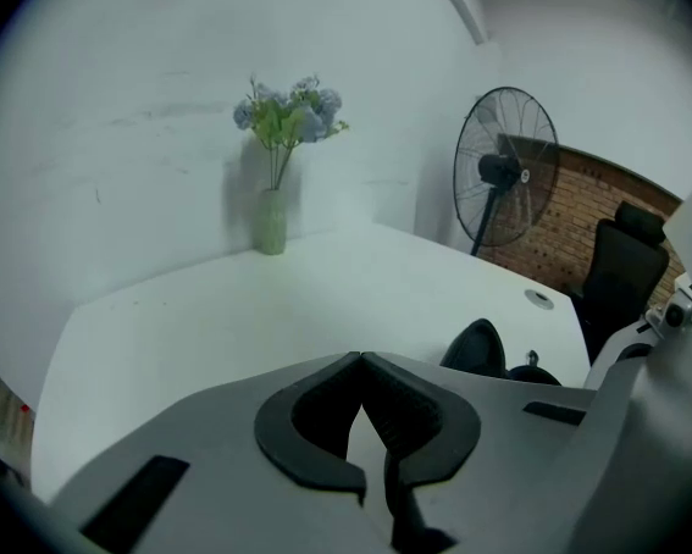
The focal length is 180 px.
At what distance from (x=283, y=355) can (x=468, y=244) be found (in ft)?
5.649

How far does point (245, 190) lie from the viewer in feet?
1.047

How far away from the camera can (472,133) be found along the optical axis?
0.505m

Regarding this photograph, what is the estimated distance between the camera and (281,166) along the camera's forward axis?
0.309m

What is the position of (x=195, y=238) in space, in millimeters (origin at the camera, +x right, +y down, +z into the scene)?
(-283, -67, 291)

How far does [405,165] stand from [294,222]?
1.639 feet

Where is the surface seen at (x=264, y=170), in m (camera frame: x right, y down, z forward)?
(-0.168, -0.213, 0.323)

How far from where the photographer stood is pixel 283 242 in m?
0.360

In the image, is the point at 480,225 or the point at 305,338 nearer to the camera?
the point at 305,338

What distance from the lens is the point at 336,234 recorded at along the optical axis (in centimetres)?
47.7

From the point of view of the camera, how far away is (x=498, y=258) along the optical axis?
4.403ft

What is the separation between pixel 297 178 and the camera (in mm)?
378

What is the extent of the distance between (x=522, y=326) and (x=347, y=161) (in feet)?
1.736

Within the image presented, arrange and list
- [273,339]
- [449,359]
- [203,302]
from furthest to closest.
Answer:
[203,302]
[273,339]
[449,359]

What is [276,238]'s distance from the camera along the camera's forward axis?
1.123 feet

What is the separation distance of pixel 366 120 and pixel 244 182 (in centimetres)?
38.2

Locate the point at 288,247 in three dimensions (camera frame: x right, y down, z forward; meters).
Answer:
(-0.127, -0.065, 0.396)

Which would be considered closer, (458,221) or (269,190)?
(269,190)

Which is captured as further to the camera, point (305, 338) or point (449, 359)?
point (305, 338)

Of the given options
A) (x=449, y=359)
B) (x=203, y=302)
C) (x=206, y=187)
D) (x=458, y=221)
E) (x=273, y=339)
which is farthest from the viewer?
(x=458, y=221)

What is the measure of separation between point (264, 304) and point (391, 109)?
664 mm

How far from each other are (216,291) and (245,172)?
0.228 metres

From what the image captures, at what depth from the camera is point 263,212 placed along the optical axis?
0.311 m
